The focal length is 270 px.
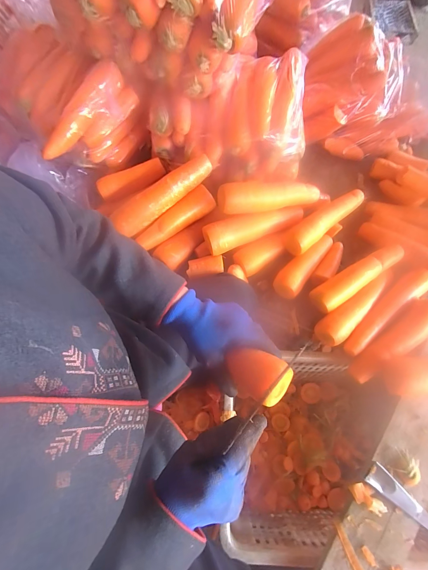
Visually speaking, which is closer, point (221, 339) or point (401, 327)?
point (221, 339)

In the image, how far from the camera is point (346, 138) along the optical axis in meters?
0.741

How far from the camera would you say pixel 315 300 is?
0.535m

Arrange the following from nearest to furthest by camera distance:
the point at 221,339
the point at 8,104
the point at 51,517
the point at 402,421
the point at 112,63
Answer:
the point at 51,517, the point at 221,339, the point at 402,421, the point at 112,63, the point at 8,104

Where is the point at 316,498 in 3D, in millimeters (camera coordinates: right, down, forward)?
(251, 527, 579)

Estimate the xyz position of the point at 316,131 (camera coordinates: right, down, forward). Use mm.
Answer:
(271, -388, 743)

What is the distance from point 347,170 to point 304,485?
838 millimetres

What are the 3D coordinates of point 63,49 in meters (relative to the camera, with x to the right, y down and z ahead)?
(-0.292, -0.452, 0.606)

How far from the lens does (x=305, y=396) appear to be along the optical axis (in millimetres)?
735

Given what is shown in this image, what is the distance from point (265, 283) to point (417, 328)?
31.2 centimetres

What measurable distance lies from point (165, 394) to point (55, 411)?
21.3 centimetres

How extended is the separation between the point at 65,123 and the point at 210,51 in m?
0.290

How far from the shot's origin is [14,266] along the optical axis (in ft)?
0.694

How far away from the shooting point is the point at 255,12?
483mm

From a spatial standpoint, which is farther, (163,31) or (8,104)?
(8,104)

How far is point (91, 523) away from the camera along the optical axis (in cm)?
18.0

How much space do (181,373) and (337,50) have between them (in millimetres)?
823

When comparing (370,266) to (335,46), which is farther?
(335,46)

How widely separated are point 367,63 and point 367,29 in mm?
81

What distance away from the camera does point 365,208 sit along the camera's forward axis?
658 mm

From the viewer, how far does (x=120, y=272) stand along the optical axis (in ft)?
1.105

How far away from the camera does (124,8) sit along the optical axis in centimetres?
47.7

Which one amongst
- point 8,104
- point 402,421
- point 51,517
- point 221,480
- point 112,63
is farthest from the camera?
point 8,104
